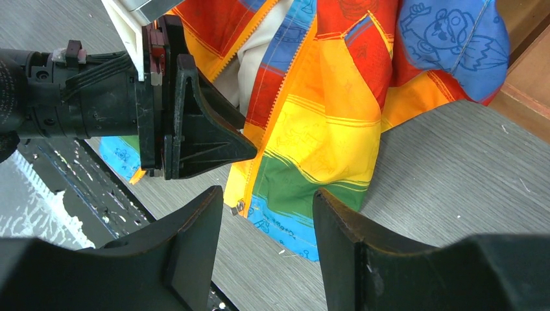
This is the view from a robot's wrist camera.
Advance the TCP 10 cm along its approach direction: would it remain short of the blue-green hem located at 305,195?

No.

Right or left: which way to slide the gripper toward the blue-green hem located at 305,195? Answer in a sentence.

The side of the gripper that the blue-green hem located at 305,195 is on is the right.

